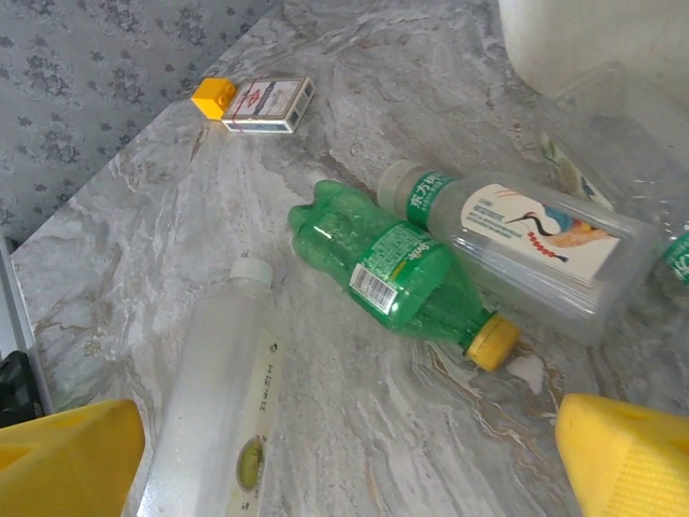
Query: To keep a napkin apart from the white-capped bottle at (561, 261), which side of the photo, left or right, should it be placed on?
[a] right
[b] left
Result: b
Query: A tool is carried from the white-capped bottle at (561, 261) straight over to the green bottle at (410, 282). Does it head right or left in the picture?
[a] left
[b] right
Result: a
